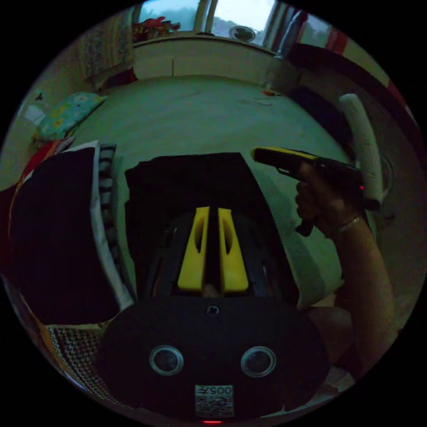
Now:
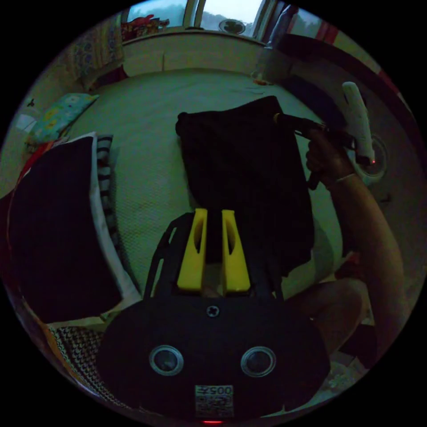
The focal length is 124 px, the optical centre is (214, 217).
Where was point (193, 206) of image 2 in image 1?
hidden
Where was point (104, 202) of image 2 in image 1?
[105, 215]
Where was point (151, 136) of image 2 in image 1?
[155, 146]
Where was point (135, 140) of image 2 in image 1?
[139, 150]
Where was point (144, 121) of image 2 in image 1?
[150, 129]
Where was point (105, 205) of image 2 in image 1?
[105, 219]
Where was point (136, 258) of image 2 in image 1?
[135, 272]
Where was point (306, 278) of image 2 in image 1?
[304, 299]
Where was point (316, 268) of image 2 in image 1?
[314, 289]
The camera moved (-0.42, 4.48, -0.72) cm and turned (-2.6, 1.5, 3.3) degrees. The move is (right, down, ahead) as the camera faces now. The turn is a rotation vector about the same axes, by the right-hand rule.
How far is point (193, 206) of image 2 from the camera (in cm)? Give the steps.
Same point in image 1: hidden, so can't triangulate
Depth by eye ≈ 38.7 cm
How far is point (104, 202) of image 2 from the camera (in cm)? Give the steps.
Same point in image 1: (105, 215)
Lens distortion: too large to triangulate
Depth by eye ≈ 27.8 cm
